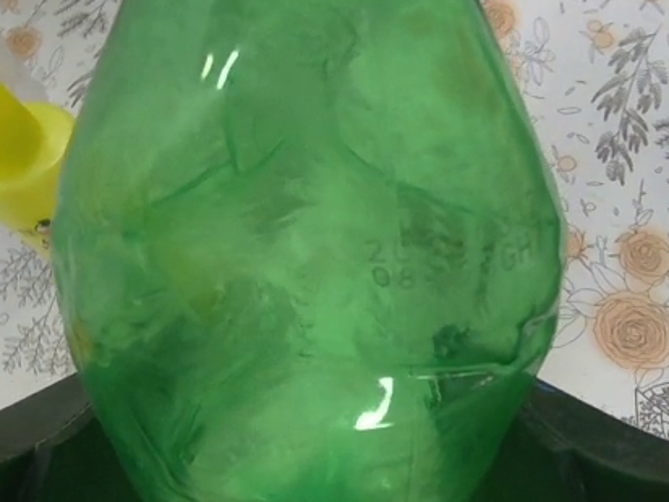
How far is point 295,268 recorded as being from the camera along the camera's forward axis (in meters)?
0.087

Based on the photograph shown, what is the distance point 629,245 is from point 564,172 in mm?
52

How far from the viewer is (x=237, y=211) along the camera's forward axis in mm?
86

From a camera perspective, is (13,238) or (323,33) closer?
(323,33)

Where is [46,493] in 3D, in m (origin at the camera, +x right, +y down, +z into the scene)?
(-0.034, 0.028, 0.073)

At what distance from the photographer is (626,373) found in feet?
1.024

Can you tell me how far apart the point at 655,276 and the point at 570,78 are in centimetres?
12.6

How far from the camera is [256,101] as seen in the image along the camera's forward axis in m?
0.087

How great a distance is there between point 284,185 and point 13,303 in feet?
1.040

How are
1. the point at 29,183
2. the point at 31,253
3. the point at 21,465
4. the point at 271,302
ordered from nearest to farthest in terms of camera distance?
the point at 21,465 < the point at 271,302 < the point at 29,183 < the point at 31,253

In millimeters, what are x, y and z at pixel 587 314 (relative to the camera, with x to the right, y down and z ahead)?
(128, 32, 324)

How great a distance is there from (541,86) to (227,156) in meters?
0.331

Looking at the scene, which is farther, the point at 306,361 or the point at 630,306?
the point at 630,306

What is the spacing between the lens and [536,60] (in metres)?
0.383

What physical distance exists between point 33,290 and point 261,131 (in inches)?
12.26

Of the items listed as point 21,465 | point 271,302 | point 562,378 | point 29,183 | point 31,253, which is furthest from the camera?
point 31,253

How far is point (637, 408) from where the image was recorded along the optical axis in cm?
30.6

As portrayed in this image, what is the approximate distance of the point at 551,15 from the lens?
0.394m

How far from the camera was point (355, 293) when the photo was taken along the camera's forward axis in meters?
0.089

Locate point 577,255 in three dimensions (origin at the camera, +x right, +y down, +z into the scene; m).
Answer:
(0.127, 0.002, 0.336)

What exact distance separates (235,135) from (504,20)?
0.354 metres

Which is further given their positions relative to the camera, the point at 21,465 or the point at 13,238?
the point at 13,238

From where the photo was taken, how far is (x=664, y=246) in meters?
0.335
